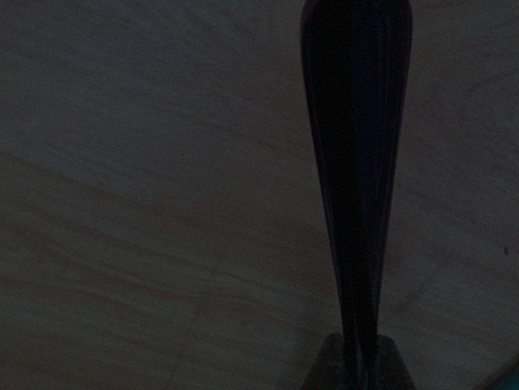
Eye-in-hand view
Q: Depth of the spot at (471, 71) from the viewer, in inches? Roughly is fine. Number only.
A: 8
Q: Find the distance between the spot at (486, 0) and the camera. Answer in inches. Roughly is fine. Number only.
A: 8
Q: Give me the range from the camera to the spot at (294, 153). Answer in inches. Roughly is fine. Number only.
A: 8
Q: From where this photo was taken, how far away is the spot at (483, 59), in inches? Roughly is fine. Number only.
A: 8
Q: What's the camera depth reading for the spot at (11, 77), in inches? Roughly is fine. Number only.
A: 8
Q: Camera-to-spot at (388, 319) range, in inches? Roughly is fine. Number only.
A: 9
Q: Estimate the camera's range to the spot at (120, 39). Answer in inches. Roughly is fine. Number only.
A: 8
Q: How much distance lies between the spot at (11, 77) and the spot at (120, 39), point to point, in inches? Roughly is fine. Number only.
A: 1
